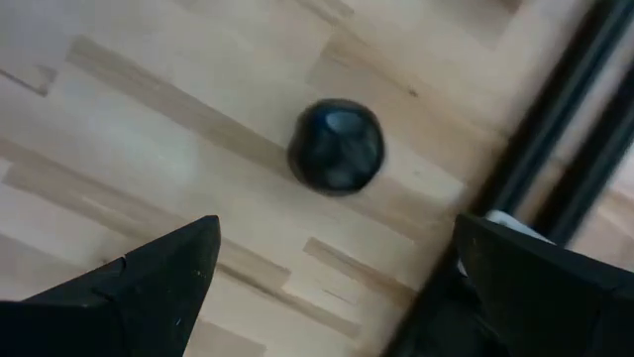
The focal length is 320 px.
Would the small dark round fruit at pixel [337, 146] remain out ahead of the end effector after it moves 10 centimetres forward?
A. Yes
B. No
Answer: B
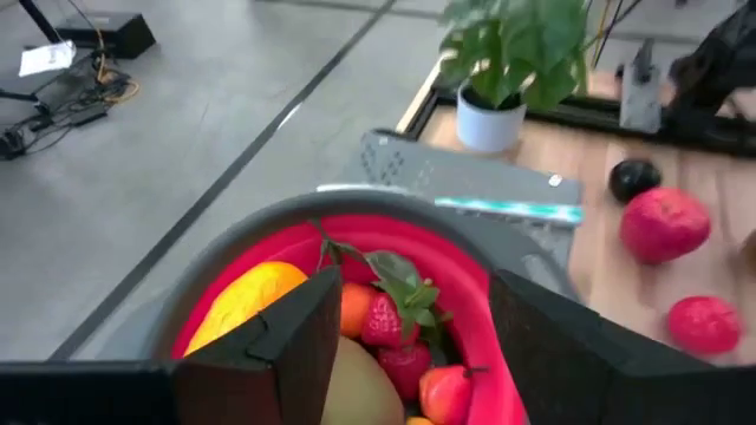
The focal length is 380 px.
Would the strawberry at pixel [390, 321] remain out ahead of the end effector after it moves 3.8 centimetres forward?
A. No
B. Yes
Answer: B
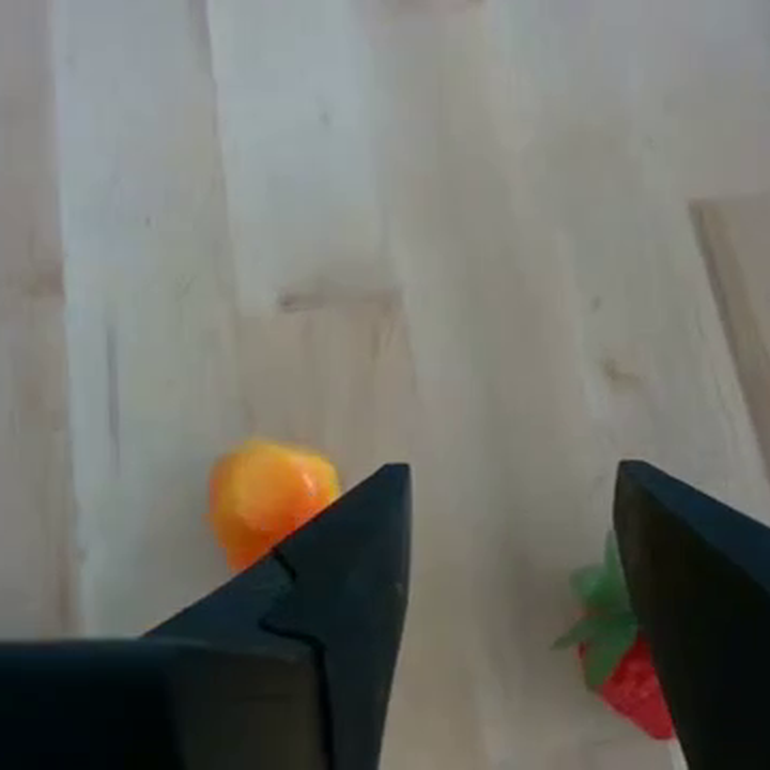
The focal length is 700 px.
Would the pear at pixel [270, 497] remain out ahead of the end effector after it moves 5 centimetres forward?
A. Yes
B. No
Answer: B
